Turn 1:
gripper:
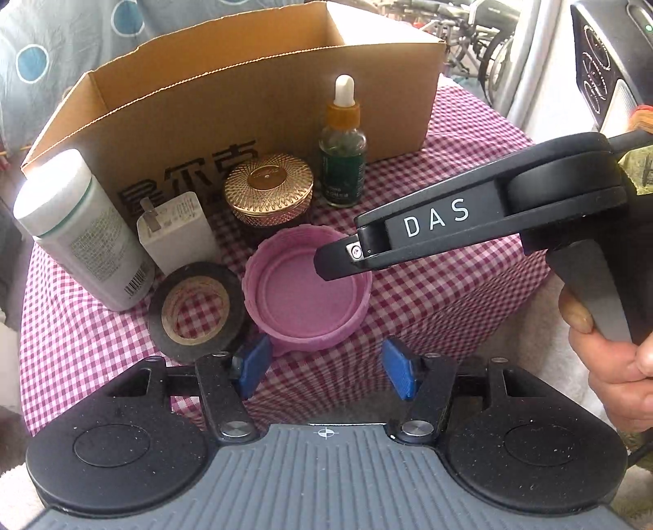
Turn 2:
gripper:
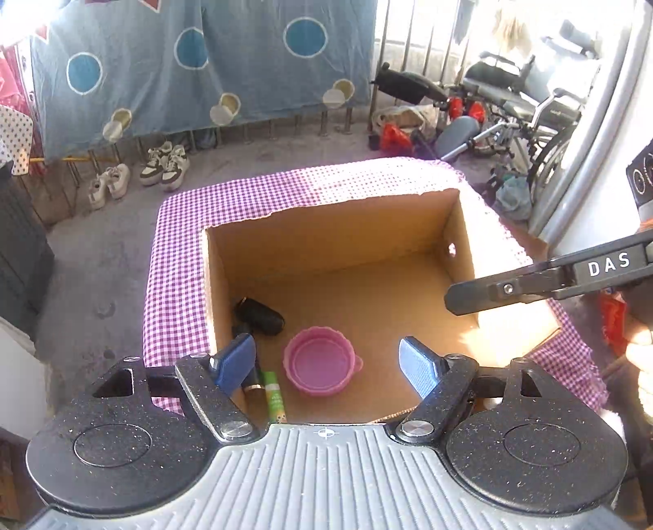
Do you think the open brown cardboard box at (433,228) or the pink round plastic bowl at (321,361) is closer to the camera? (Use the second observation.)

Going with the pink round plastic bowl.

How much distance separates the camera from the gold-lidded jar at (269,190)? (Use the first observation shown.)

Around 16.7 cm.

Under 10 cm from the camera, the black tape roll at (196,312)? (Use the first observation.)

Nope

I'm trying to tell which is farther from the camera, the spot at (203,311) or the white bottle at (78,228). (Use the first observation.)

The spot at (203,311), I'd say.

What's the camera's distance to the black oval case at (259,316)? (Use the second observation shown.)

Its depth is about 31.5 cm.

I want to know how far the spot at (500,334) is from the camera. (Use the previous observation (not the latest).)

I'd say 30.1 cm.

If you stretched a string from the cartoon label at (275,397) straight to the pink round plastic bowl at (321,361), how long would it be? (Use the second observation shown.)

Estimated: 6.0 cm.

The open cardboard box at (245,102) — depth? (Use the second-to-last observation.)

About 15.2 cm.

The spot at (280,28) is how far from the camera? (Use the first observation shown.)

It's 27.0 cm away.

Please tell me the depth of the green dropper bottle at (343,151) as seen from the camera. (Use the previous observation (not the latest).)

It's about 17.6 cm away.

